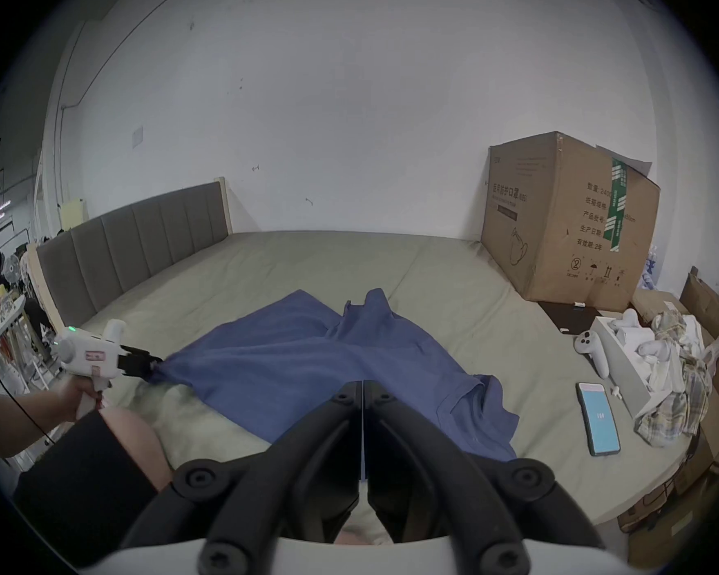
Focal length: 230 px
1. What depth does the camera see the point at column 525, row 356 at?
Around 38.9 cm.
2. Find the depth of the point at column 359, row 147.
Around 102.4 cm.
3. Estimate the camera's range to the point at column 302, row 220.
Around 126.4 cm.
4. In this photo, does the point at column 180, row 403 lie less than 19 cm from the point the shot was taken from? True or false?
False.
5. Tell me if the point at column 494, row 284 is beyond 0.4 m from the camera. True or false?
True.
